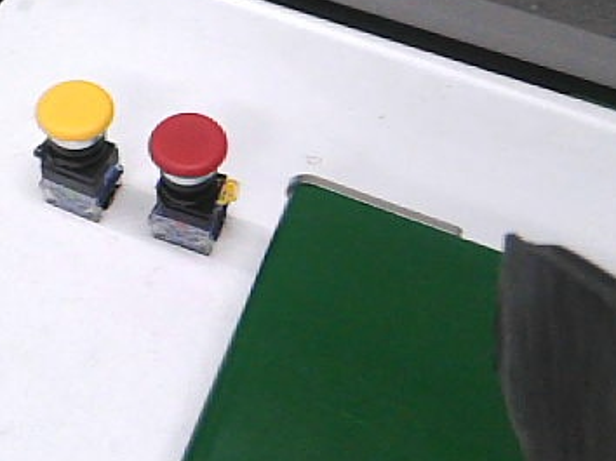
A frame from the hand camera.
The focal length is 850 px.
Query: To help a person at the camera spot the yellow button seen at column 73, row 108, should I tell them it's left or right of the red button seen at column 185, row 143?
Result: left
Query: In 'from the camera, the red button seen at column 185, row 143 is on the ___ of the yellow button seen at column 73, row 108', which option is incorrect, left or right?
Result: left
